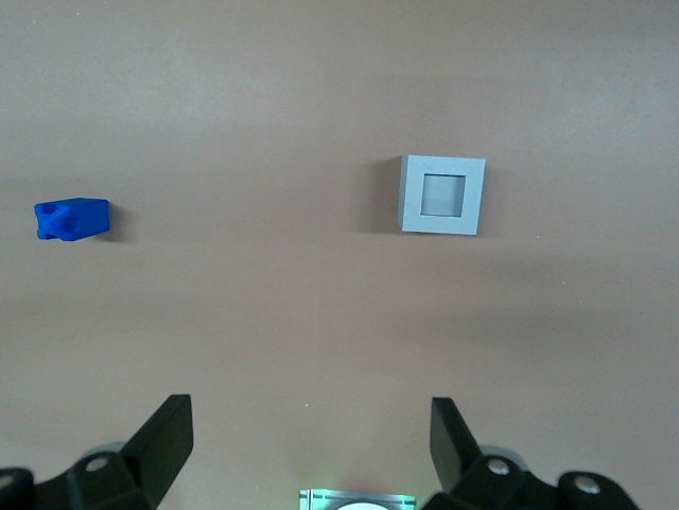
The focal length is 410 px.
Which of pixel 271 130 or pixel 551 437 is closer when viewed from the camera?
pixel 271 130

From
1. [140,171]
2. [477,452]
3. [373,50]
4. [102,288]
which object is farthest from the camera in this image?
[102,288]

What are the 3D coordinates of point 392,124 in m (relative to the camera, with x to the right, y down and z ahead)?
(0.063, -0.174, 0.543)

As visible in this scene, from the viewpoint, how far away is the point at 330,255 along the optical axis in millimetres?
588

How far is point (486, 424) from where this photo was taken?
64.5 cm

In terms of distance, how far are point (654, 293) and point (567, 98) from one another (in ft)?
1.02

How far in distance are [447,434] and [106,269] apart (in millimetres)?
620

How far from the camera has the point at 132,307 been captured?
617 mm

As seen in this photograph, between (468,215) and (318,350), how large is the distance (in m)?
0.30

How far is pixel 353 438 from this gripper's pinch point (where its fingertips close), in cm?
55.9

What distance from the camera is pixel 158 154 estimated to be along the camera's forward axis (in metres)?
0.56

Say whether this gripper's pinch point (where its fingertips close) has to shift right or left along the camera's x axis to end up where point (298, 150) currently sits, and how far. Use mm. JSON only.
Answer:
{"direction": "left", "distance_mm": 52}

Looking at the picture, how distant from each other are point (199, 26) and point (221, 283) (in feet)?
1.14

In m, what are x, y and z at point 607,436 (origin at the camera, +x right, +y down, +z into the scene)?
(0.418, 0.287, 0.643)

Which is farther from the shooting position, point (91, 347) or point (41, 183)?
point (91, 347)

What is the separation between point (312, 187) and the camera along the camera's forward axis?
1.857ft

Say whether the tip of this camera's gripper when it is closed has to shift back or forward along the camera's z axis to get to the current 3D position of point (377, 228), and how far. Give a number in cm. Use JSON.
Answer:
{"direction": "forward", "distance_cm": 42.2}

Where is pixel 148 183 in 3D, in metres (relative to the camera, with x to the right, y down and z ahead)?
(-0.276, -0.102, 0.572)

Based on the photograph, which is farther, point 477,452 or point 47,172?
point 47,172

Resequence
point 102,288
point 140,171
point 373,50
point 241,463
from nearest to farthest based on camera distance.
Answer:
point 373,50 < point 140,171 < point 102,288 < point 241,463

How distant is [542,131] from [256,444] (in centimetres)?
63.9

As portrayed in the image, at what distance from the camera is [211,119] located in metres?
0.55

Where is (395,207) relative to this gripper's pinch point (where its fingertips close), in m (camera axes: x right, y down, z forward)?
(0.080, -0.120, 0.414)

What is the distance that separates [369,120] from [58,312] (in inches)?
21.62

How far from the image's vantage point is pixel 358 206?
570 millimetres

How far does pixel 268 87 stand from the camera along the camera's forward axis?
1.761 feet

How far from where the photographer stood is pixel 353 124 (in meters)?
0.54
